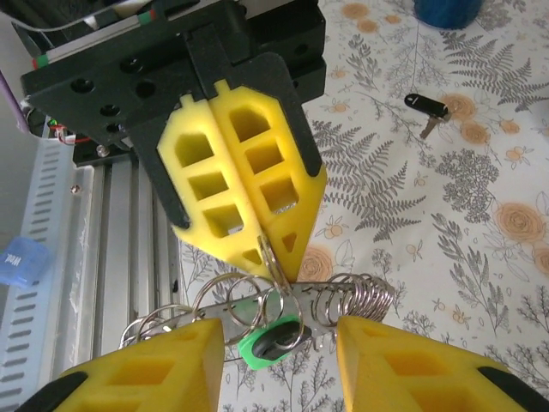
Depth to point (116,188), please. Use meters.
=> 0.348
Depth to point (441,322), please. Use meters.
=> 0.263
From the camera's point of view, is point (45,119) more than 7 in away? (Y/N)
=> Y.
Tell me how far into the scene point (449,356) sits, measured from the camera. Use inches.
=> 2.6
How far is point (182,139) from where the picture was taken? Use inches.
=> 4.0
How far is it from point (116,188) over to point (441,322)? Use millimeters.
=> 329
